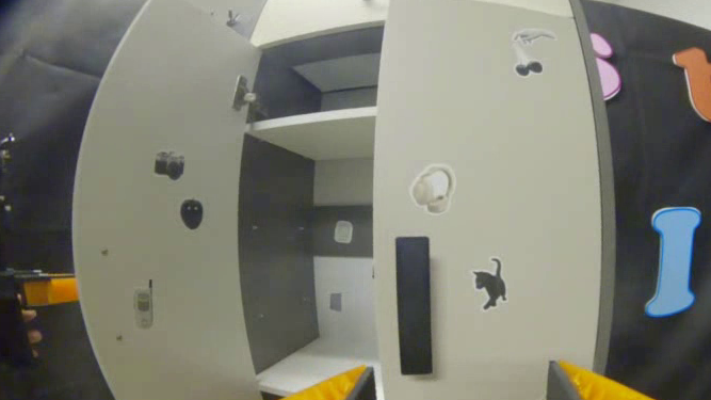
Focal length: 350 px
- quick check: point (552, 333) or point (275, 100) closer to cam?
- point (552, 333)
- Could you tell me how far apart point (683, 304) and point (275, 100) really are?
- ~108.2 cm
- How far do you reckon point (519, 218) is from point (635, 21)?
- ~86.9 cm
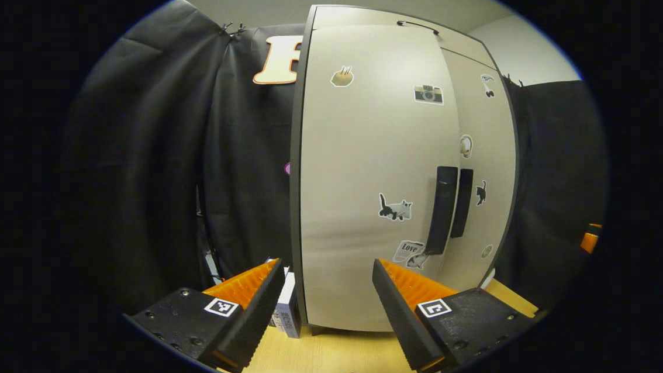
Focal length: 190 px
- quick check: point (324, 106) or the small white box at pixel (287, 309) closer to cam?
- point (324, 106)
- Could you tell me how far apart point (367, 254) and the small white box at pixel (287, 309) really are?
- ~26.1 cm
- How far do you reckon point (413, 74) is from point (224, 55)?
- ~74.1 cm
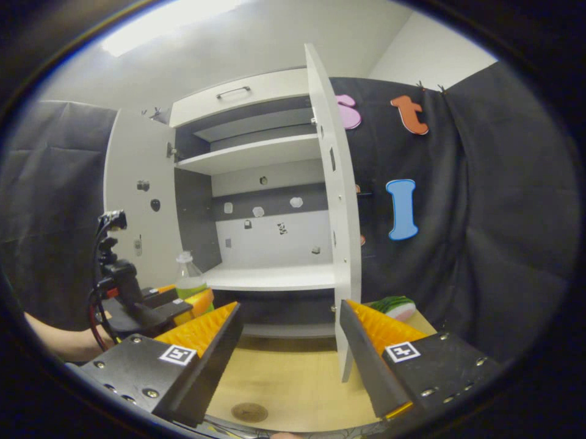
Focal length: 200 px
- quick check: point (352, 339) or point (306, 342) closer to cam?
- point (352, 339)
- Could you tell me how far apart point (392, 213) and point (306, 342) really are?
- ~76.5 cm
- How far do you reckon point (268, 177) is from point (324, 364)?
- ~88.7 cm
